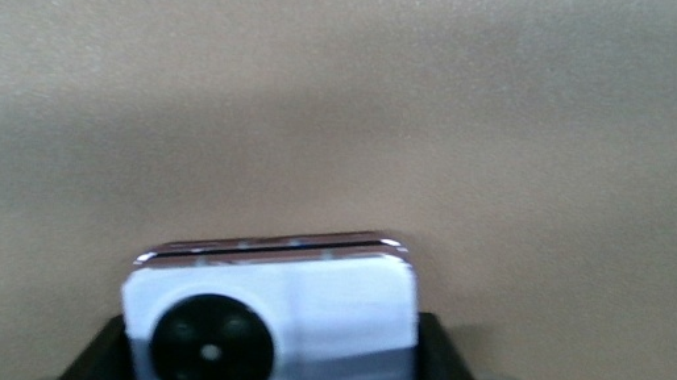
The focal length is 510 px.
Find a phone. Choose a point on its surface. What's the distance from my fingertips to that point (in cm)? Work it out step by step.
Where the fingertips would meet: pixel (275, 326), depth ~ 16.4 cm
Phone: pixel (274, 343), depth ~ 12.6 cm
Ahead = object depth - fingertip depth = 12.6 - 16.4 = -3.8 cm
Right of the fingertips ~ 0.2 cm
Down from the fingertips ~ -1.0 cm
Total distance = sqrt(ahead**2 + right**2 + down**2) = sqrt((-3.8)**2 + 0.2**2 + (-1.0)**2) = 3.9 cm
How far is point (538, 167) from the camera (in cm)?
13.5
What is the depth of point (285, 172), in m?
0.136
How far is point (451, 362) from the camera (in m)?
0.122
